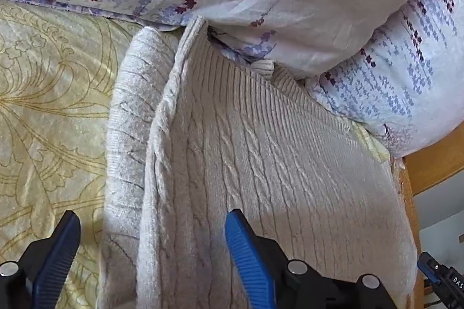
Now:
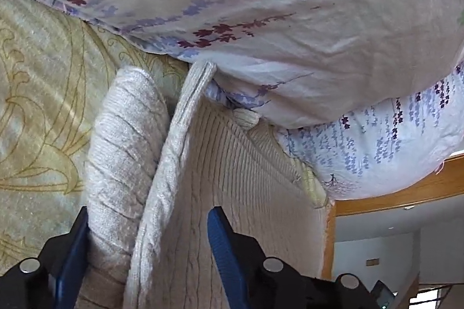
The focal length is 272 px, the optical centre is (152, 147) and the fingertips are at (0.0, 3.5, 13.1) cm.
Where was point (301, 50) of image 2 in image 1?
out of view
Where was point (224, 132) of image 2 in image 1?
[246, 79]
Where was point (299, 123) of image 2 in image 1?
[317, 63]
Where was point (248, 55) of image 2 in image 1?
[226, 0]
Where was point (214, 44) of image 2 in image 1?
[198, 1]
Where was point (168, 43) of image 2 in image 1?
[169, 14]
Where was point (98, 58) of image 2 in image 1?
[122, 38]
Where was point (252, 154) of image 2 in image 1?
[287, 103]
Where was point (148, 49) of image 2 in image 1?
[161, 28]
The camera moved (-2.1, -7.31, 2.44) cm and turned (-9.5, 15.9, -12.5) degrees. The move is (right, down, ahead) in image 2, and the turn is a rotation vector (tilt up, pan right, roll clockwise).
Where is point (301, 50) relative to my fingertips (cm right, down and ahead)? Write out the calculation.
Match in image 1: out of view, so can't triangulate
Depth by eye ≈ 11.5 cm
Right of the camera ≈ 7.5 cm
Down from the camera ≈ -4.9 cm
Offset = (right, down, depth) − fingertips = (7.5, -4.9, 11.5) − (0.0, 3.5, 13.1) = (7.5, -8.4, -1.6) cm
Between the fingers? no
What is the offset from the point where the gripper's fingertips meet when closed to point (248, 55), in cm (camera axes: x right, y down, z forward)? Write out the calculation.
Match in image 1: (226, 0)
Lens distortion: too large to triangulate
Depth by eye ≈ 13.7 cm
Right of the camera ≈ 5.3 cm
Down from the camera ≈ -5.1 cm
Offset = (right, down, depth) − fingertips = (5.3, -5.1, 13.7) − (0.0, 3.5, 13.1) = (5.3, -8.6, 0.6) cm
Between the fingers? no
